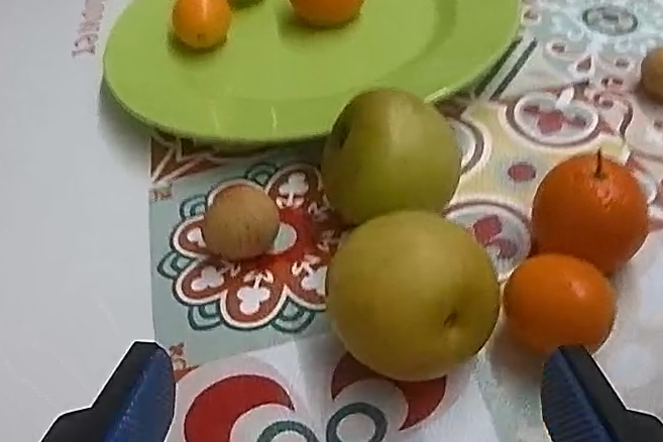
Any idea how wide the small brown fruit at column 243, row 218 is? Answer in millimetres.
~26 mm
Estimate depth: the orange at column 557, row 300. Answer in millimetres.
~171 mm
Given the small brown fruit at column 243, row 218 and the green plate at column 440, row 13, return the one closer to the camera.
The small brown fruit
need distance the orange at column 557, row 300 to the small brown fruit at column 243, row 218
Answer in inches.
~4.2 in
